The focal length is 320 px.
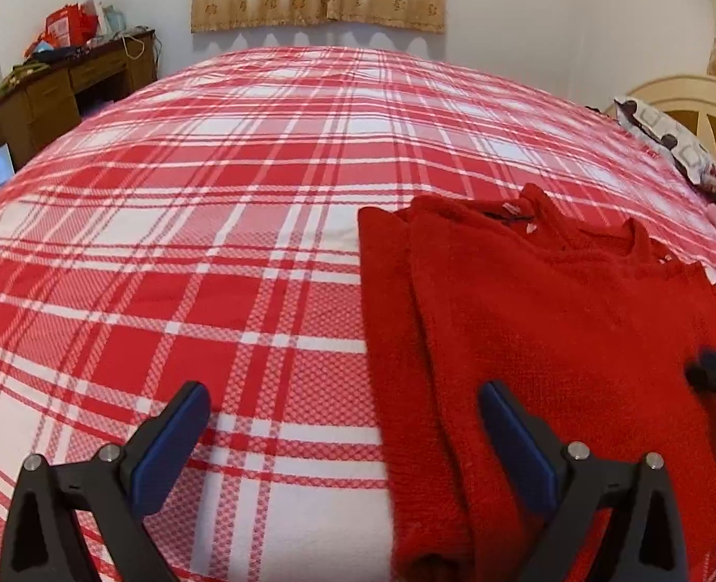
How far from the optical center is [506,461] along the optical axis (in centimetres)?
8.3

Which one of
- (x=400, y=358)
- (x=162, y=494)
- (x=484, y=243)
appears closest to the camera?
(x=162, y=494)

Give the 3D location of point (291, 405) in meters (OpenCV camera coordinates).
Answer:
(-0.025, 0.044, 0.116)

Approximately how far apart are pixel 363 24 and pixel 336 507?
2066 millimetres

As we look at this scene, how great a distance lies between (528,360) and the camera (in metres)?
0.112

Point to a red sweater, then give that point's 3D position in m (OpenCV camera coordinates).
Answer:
(550, 332), at (0.085, 0.018, 0.122)

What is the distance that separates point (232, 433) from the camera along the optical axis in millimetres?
105

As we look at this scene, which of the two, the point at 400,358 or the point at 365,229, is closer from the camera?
the point at 400,358

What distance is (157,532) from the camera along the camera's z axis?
2.85 inches

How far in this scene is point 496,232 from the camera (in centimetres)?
15.8

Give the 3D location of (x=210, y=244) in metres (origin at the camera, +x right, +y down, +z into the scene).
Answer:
(-0.086, -0.028, 0.172)

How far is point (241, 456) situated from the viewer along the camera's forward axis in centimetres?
10.0

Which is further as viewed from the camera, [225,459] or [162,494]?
[225,459]

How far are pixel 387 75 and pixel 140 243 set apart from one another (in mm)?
567

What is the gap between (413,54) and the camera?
1507 millimetres

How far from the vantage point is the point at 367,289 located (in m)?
0.145

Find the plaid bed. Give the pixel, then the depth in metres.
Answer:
(246, 227), 0.183 metres

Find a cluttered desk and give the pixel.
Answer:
(62, 90)

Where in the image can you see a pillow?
(675, 148)

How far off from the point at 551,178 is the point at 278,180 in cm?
27.3

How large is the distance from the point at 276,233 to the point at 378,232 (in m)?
0.061
